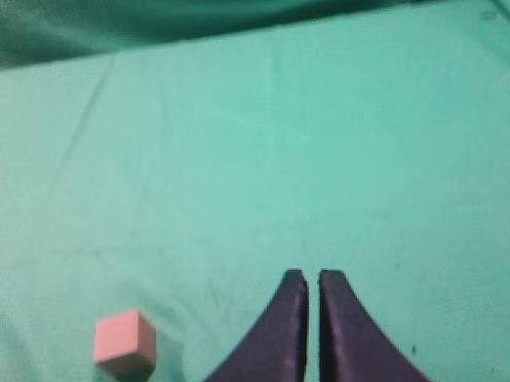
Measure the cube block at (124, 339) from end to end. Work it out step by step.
Physical size ≈ 4.2 cm
Edges: (124, 313), (124, 374)
Size in pixels = 374 - 313 = 61 px
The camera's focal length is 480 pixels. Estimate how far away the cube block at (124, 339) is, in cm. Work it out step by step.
Depth = focal length · physical size / size in pixels = 480 · 4.2 / 61 = 33.0 cm
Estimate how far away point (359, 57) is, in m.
0.537
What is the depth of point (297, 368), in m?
0.077
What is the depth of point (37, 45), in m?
0.649
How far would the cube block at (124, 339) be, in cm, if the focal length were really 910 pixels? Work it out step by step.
Depth = focal length · physical size / size in pixels = 910 · 4.2 / 61 = 62.7 cm
